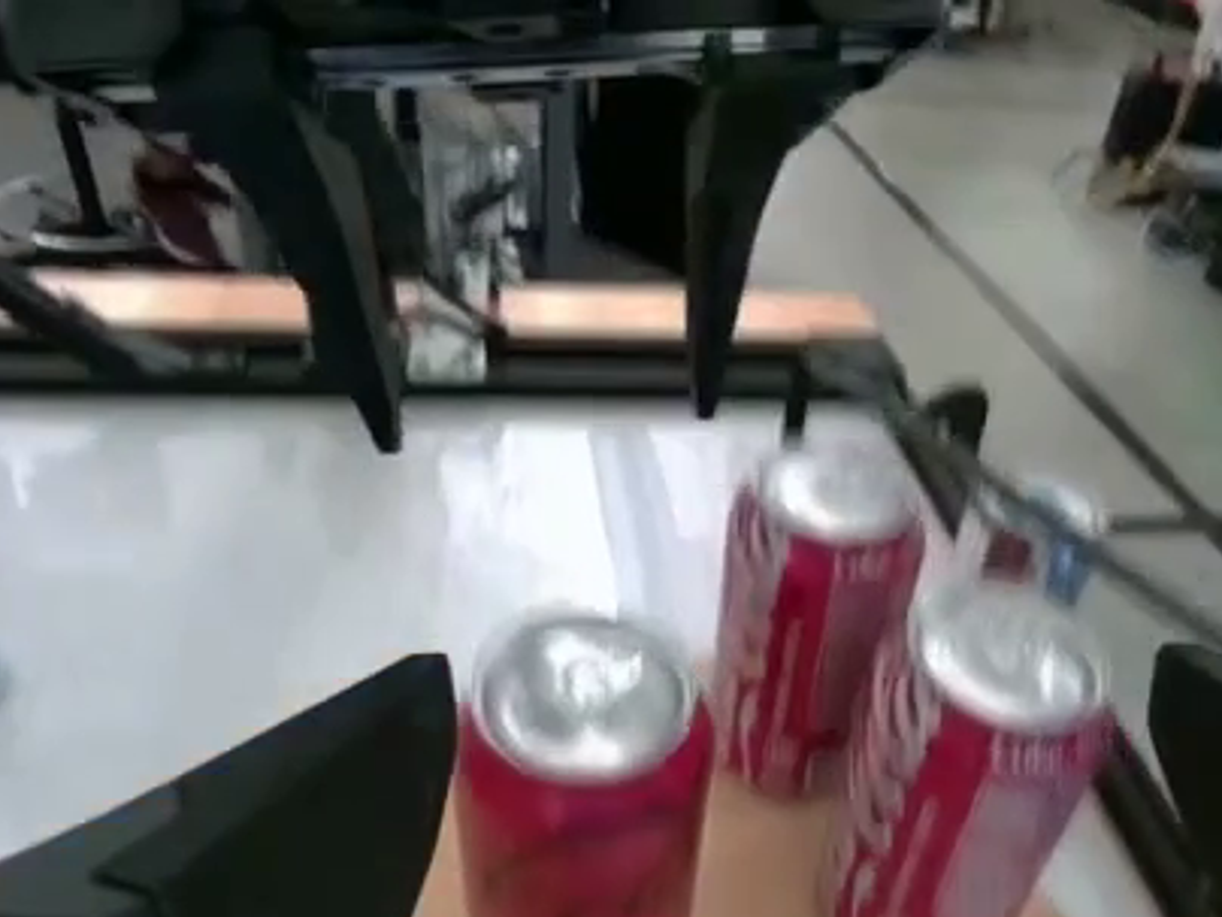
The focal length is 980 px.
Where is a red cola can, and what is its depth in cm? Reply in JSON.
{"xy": [824, 525], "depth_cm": 30.3}
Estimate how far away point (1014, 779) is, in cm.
24.6
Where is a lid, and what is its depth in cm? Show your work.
Location: (582, 679)
Opposite edges: (476, 697), (694, 697)
Size in the image = 694 - 476 = 218 px
Physical size ≈ 5.2 cm
Depth = focal length · physical size / size in the image = 980 · 5.2 / 218 = 23.4 cm
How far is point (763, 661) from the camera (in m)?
0.321
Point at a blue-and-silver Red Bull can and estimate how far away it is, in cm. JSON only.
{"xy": [1026, 555], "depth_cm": 37.9}
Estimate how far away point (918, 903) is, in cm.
28.2
